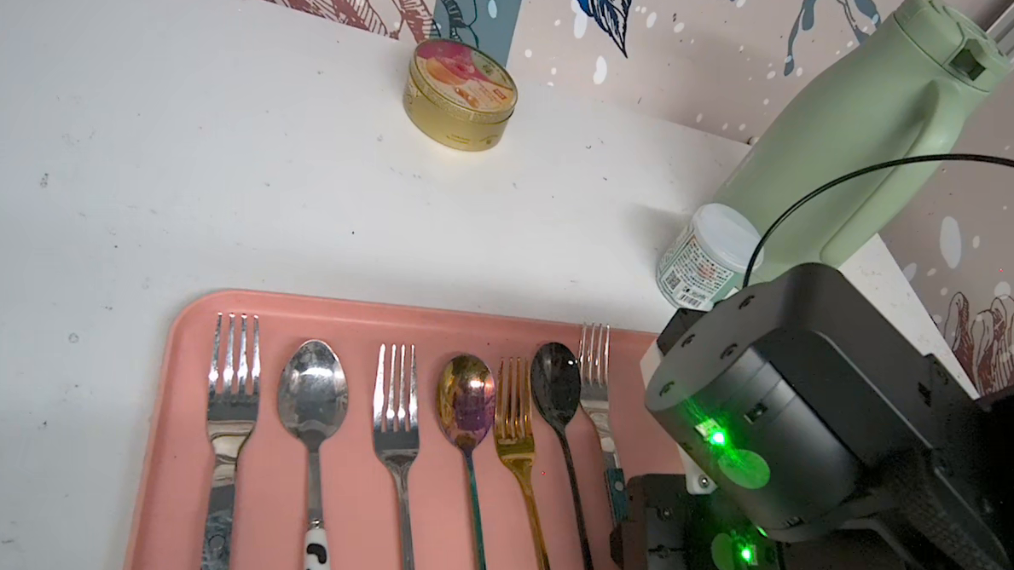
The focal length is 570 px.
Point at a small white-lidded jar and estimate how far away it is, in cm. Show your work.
Position in the image: (698, 273)
Opposite edges: (674, 304), (741, 215)
Apparent size = √((741 − 674)² + (304 − 215)²) = 111 px
Actual size ≈ 9.2 cm
Depth = focal length × actual size / apparent size = 570 × 9.2 / 111 = 47.2 cm
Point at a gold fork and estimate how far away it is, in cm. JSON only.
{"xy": [515, 440], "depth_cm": 37.0}
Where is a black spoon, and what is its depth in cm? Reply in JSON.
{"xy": [555, 373], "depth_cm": 39.2}
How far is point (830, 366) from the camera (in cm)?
15.7
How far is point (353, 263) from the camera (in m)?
0.40
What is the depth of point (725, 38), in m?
0.69
